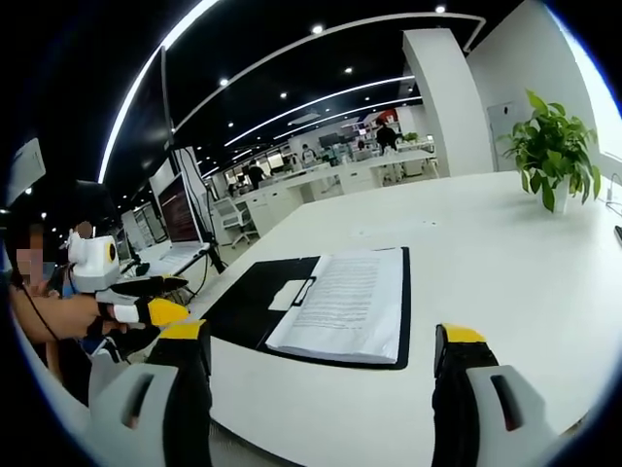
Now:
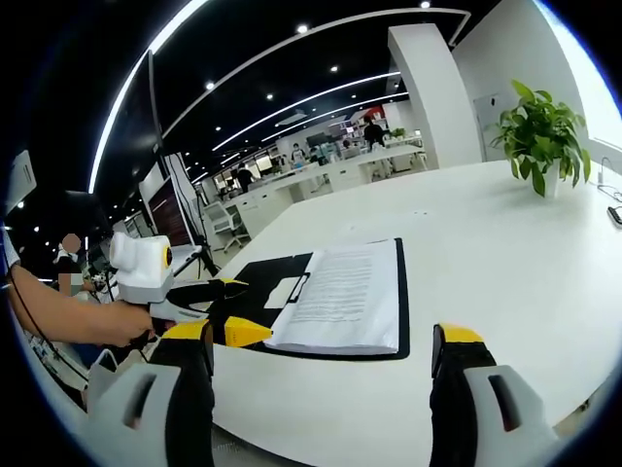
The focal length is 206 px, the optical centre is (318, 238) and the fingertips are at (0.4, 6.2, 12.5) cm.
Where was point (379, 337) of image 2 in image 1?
[379, 347]
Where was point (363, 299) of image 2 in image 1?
[367, 307]
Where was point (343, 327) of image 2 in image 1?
[345, 334]
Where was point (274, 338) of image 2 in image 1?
[277, 340]
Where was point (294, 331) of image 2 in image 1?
[297, 335]
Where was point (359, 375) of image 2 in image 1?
[359, 381]
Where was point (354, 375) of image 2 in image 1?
[354, 381]
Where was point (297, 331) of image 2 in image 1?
[300, 335]
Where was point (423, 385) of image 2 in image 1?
[422, 393]
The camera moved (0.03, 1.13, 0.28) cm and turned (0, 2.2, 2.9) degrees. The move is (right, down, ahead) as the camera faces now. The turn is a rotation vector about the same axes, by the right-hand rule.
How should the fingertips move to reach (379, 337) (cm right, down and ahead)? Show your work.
In image 1: (379, 347)
Lens distortion: too large to triangulate
Depth by eye ≈ 24.3 cm
Right of the camera ≈ 8.1 cm
Down from the camera ≈ 13.2 cm
Offset = (right, down, depth) − fingertips = (8.1, 13.2, 24.3) − (0.4, 6.2, 12.5) = (7.7, 7.0, 11.8) cm
If I closed now, would that point be between the fingertips? no
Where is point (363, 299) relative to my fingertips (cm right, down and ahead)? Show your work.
In image 1: (367, 307)
Lens distortion: small
Corrected for the turn = (367, 307) rotated by (0, -2.2, -2.9) degrees = (362, 304)
Parallax in y = 304 − 299 = 5 px, too small to triangulate
Depth by eye ≈ 32.6 cm
Right of the camera ≈ 7.5 cm
Down from the camera ≈ 10.2 cm
Offset = (right, down, depth) − fingertips = (7.5, 10.2, 32.6) − (0.4, 6.2, 12.5) = (7.1, 4.0, 20.1) cm
If I closed now, would that point be between the fingertips? no
